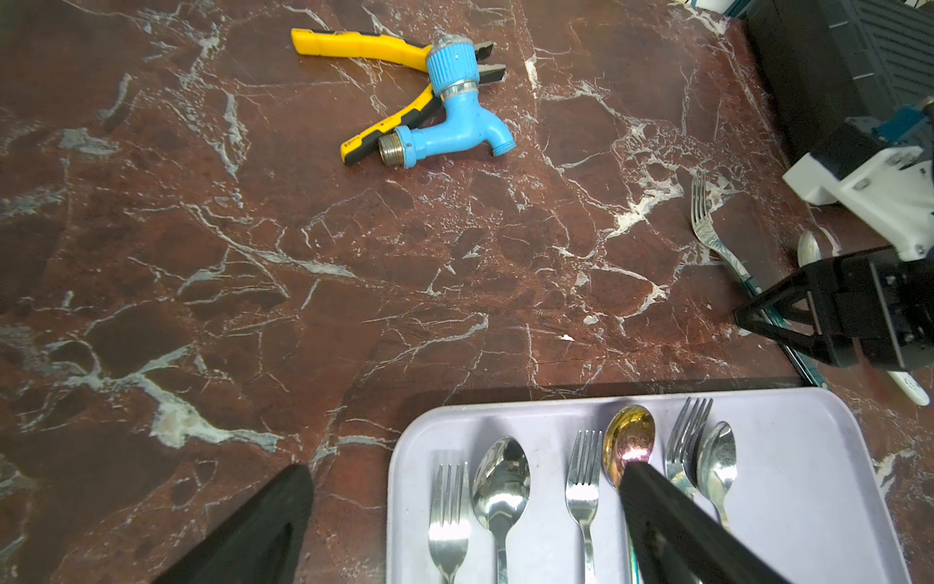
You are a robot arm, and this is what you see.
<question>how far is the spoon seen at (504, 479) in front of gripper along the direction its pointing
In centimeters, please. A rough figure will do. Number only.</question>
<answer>6</answer>
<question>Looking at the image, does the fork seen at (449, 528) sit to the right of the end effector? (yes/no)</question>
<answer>no</answer>
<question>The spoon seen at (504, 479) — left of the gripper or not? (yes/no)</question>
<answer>no</answer>
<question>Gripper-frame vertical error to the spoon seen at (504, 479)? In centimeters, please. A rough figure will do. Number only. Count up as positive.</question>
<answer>-9</answer>
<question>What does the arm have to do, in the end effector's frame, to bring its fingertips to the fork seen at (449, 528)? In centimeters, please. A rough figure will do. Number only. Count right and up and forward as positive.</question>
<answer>(-1, -12, 5)</answer>
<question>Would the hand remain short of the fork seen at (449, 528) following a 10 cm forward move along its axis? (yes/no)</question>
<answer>no</answer>
